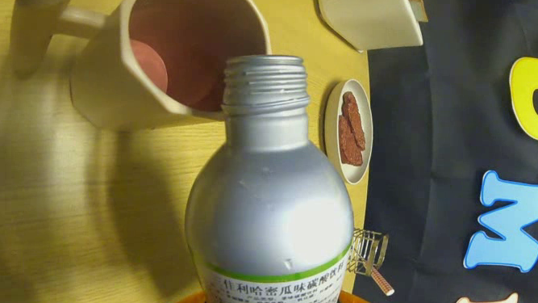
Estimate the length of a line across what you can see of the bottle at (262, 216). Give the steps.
Actual size ≈ 5.8 cm
Edges: (188, 242), (346, 188)
Size in the image = √((346 − 188)² + (242 − 188)²) = 167 px
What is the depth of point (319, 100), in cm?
41.3
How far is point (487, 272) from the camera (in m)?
0.571
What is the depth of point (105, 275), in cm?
18.2
